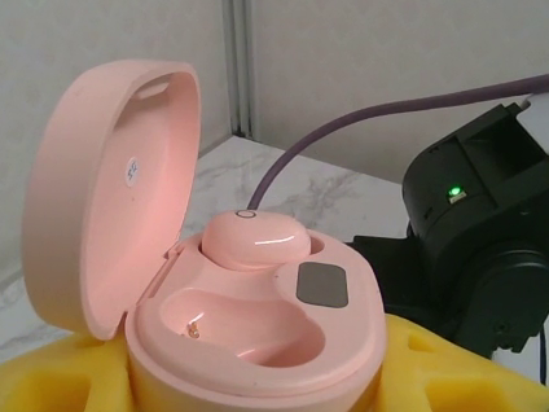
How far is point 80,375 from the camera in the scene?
6.8cm

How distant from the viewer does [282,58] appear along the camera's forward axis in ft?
2.773

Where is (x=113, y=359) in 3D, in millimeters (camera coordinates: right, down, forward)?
(-23, 22, 72)

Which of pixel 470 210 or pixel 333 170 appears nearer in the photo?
pixel 470 210

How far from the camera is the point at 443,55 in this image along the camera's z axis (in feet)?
2.288

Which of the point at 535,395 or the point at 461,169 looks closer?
the point at 535,395

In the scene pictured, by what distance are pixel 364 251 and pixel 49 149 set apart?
21.9cm

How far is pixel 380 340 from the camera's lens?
0.251ft

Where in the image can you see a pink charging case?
[254, 363]

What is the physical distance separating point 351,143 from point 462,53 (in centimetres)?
23.2

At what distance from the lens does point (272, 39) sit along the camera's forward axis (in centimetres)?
83.7

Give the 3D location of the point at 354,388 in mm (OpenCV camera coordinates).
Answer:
(10, 24, 68)

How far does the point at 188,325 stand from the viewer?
79 mm

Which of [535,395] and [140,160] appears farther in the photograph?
[140,160]

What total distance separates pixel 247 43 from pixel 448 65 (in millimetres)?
335

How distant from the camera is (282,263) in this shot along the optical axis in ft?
0.316

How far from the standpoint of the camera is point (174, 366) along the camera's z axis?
67 mm

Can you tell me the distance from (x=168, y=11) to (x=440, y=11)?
1.222 ft
